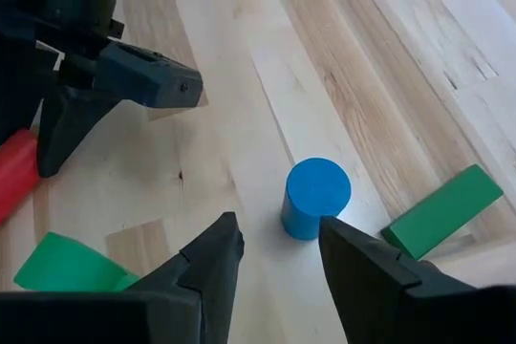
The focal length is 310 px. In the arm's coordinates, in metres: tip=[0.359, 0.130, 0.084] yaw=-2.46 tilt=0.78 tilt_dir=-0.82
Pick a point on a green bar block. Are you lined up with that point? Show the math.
Green bar block: at (65, 267)
Where the gripper would land if it went straight down: (281, 262)
Offset right in the image ≈ -0.122 m
Offset up in the image ≈ -0.006 m
Image right, in the arm's axes = (cos(yaw), sin(yaw)) = (cos(-2.46), sin(-2.46)) = (-0.777, -0.630)
Image up, in the arm's axes = (-sin(yaw), cos(yaw)) = (0.630, -0.777)
Move = offset right × image right + offset up × image up = -0.122 × (-0.777, -0.630) + (-0.006) × (0.630, -0.777) = (0.091, 0.082) m
New position = tip + move = (0.359, 0.130) + (0.091, 0.082) = (0.450, 0.212) m
Length of the move = √(0.091² + 0.082²) = 0.122 m
Lined up (within 0.02 m)? 0.122 ≥ 0.02, so no
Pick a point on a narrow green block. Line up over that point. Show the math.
Narrow green block: at (421, 228)
Where the gripper would land if it went straight down: (281, 262)
Offset right in the image ≈ 0.082 m
Offset up in the image ≈ 0.017 m
Image right, in the arm's axes = (cos(yaw), sin(yaw)) = (cos(-2.46), sin(-2.46)) = (-0.777, -0.630)
Image up, in the arm's axes = (-sin(yaw), cos(yaw)) = (0.630, -0.777)
Move = offset right × image right + offset up × image up = 0.082 × (-0.777, -0.630) + 0.017 × (0.630, -0.777) = (-0.053, -0.065) m
New position = tip + move = (0.359, 0.130) + (-0.053, -0.065) = (0.306, 0.065) m
Length of the move = √((-0.053)² + (-0.065)²) = 0.084 m
Lined up before the move (within 0.02 m)? 0.084 ≥ 0.02, so no
